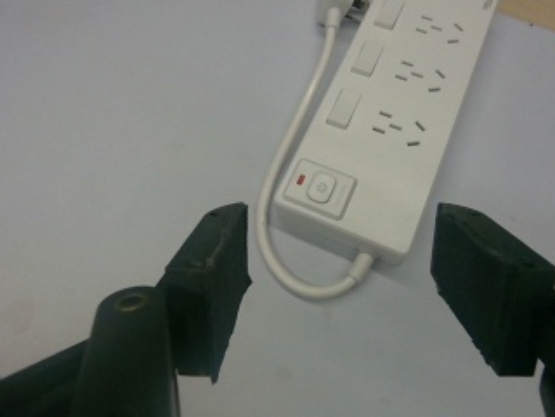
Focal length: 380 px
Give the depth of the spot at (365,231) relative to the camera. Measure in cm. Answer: Roughly 21.4 centimetres.
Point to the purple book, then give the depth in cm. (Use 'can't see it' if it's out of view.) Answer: can't see it
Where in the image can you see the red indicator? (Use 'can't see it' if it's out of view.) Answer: (302,179)
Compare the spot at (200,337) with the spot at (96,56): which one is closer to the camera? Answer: The spot at (200,337).
